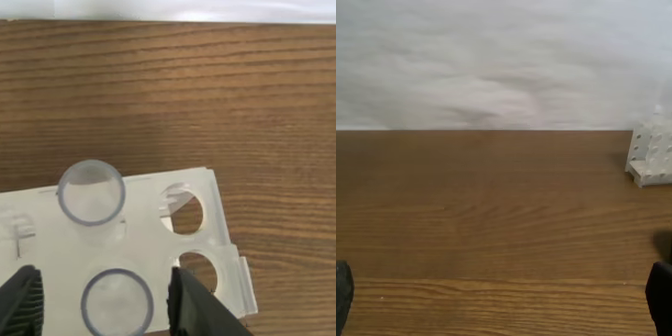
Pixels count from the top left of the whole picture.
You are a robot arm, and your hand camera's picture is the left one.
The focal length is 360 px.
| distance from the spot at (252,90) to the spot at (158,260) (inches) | 7.1 |
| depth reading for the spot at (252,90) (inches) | 10.7 |
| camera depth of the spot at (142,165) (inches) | 9.2 |
